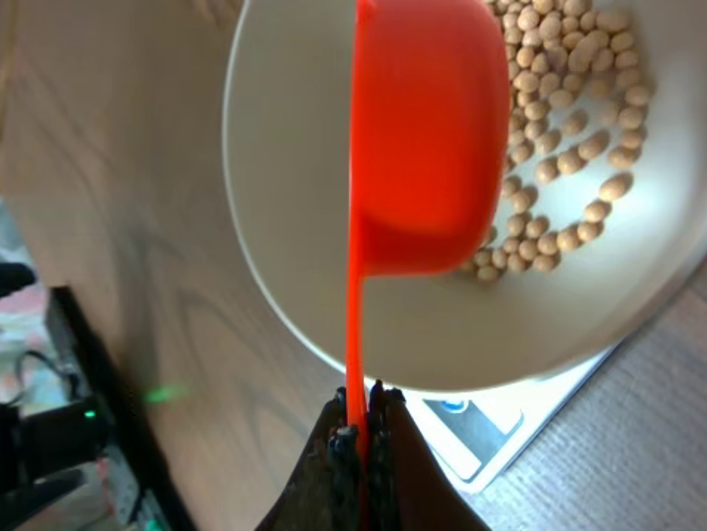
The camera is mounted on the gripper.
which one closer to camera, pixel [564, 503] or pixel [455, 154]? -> Pixel [455, 154].
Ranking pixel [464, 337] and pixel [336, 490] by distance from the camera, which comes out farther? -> Pixel [464, 337].
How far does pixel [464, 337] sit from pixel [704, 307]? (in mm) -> Around 92 mm.
